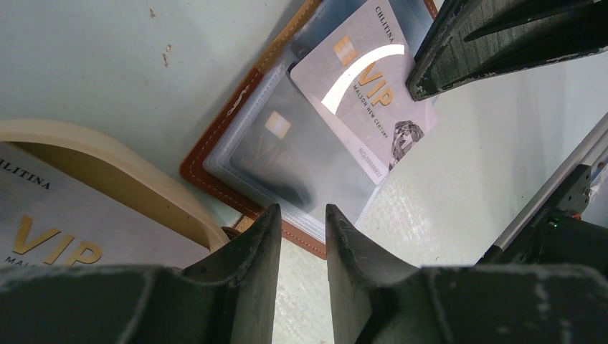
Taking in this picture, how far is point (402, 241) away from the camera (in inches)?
8.97

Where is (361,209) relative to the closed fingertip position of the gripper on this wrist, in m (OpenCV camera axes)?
(0.034, 0.003, 0.027)

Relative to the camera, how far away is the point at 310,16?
0.139 m

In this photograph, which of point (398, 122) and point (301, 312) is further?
point (301, 312)

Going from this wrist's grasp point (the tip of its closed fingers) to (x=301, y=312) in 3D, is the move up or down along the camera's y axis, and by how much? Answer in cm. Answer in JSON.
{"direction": "down", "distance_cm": 7.0}

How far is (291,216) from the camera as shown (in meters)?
0.152

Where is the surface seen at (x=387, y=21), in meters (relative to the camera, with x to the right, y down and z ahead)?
(0.037, -0.070, 0.140)

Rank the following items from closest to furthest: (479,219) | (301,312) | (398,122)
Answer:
1. (398,122)
2. (301,312)
3. (479,219)

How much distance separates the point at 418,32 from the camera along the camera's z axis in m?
0.167

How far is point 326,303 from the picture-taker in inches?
8.01

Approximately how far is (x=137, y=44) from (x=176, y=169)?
0.163ft

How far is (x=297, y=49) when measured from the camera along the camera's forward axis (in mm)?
136

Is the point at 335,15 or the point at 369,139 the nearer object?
the point at 335,15

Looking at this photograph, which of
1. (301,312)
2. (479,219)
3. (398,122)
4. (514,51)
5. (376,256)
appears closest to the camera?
(376,256)

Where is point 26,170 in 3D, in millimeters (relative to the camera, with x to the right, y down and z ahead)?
(-86, -1, 94)

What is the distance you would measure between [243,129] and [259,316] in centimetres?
7.6

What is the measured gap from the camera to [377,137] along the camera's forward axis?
0.541 feet

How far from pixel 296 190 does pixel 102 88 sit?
88 millimetres

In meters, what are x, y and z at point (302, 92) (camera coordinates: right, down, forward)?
(-0.001, -0.036, 0.138)

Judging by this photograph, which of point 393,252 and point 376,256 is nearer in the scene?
point 376,256

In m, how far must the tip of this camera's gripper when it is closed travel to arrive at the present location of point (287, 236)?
0.019

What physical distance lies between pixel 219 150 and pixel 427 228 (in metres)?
0.180

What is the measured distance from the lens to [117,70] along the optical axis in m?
0.111

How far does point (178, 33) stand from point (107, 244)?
84 mm

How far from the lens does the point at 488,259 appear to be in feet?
1.008

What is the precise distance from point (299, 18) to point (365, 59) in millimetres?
35

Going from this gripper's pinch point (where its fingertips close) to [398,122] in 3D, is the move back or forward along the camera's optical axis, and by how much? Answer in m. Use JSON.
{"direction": "forward", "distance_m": 0.019}
